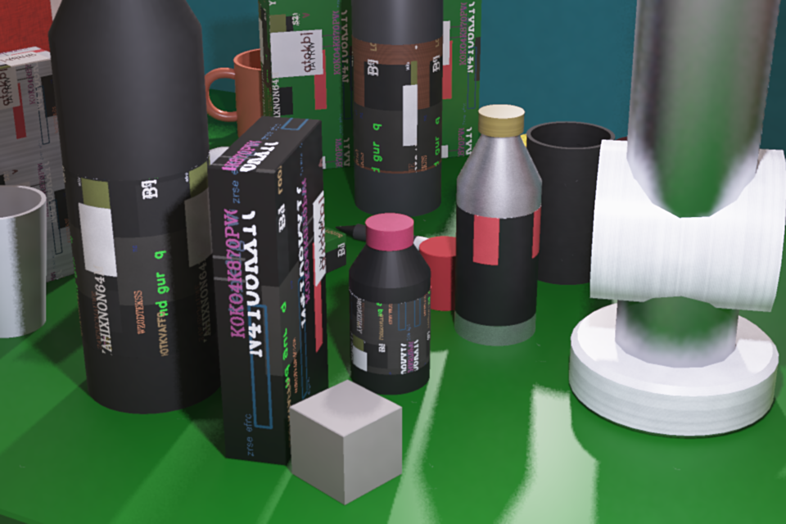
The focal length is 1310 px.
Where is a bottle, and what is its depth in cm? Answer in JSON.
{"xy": [497, 233], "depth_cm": 86.3}
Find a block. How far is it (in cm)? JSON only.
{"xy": [345, 440], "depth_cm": 70.7}
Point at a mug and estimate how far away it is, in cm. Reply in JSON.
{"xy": [566, 196], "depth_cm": 95.8}
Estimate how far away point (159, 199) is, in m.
0.761
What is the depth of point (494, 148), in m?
0.854
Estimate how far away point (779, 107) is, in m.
1.423
